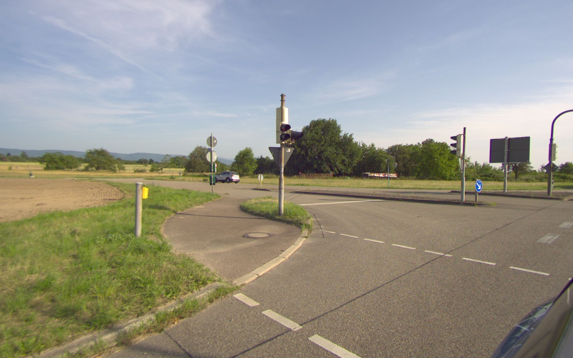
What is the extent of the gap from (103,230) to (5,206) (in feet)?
40.2

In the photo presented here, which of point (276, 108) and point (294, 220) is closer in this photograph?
point (294, 220)

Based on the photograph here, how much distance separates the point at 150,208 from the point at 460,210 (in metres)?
11.7

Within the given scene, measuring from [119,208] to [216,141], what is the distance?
8006 millimetres

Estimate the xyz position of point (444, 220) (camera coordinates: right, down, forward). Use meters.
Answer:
(4.92, 1.24, 9.66)

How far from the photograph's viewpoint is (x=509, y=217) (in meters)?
10.3

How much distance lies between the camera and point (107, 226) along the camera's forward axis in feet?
21.3

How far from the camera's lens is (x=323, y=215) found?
10593mm

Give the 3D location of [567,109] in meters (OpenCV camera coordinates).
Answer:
(17.97, -4.30, 19.81)

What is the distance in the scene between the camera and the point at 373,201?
630 inches

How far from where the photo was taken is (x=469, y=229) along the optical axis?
8.25 m

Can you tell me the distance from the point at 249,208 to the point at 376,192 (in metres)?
14.2

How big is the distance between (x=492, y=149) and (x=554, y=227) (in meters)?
17.2

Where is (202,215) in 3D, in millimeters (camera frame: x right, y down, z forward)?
(-2852, 1170, 10270)

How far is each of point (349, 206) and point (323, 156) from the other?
2399 inches

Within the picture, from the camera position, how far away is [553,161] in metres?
20.4

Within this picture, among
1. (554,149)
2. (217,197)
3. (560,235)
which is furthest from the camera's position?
(554,149)

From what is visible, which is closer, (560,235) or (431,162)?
(560,235)

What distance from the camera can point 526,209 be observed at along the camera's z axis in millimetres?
12896

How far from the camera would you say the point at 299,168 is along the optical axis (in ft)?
262

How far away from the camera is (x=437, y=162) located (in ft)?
221

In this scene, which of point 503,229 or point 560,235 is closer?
point 560,235

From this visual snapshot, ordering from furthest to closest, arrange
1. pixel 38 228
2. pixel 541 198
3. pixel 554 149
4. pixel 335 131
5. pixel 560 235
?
pixel 335 131 > pixel 554 149 > pixel 541 198 > pixel 560 235 > pixel 38 228
